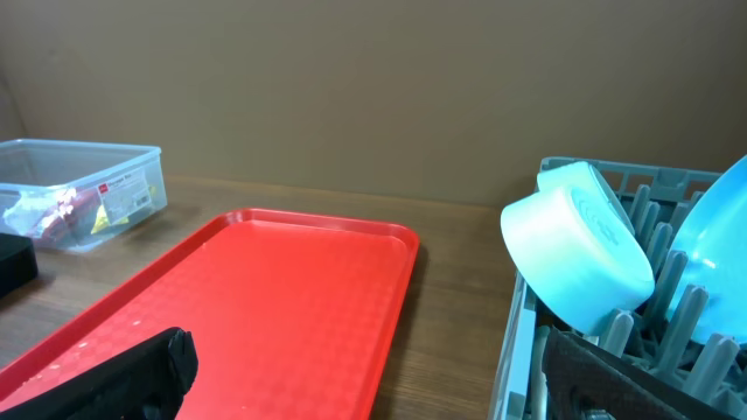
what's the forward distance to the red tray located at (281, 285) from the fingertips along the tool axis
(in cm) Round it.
28 cm

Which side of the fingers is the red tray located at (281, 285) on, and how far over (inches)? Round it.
left 4 in

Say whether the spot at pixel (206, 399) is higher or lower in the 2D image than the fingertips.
lower

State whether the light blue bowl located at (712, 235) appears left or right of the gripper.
right

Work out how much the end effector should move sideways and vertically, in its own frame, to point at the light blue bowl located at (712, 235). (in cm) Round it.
right 31 cm and down 9 cm

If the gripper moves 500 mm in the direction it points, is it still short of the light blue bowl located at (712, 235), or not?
nope

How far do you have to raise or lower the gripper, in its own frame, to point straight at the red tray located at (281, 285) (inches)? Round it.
down 7 in

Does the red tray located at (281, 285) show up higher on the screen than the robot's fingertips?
yep

